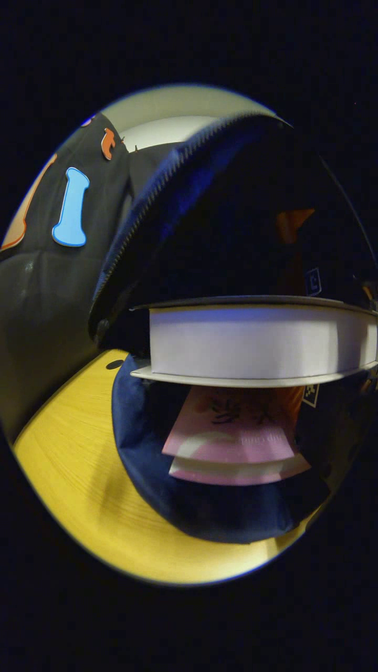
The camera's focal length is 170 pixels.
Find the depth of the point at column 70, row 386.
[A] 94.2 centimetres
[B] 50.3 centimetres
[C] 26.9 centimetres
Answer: C
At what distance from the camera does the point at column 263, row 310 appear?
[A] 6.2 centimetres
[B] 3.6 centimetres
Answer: A
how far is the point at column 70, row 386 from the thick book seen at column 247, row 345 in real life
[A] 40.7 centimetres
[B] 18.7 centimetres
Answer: A
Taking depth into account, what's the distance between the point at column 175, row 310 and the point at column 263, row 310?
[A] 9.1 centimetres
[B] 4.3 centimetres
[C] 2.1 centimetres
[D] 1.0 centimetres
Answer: B
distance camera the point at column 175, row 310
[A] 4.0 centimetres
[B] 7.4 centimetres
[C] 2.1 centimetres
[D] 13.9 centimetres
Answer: B
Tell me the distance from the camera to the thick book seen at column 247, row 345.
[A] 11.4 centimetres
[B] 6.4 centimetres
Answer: B
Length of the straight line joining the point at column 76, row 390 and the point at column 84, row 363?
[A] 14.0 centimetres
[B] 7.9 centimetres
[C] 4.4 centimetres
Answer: A
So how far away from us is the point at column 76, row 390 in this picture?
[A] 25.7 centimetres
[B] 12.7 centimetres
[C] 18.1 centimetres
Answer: A
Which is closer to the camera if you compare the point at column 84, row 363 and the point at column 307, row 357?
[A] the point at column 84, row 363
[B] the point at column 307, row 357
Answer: B
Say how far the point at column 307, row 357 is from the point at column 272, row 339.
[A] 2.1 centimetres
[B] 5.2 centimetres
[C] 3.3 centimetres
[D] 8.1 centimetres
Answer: A
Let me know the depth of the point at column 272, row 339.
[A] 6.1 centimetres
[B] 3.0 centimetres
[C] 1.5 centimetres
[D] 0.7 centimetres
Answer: A
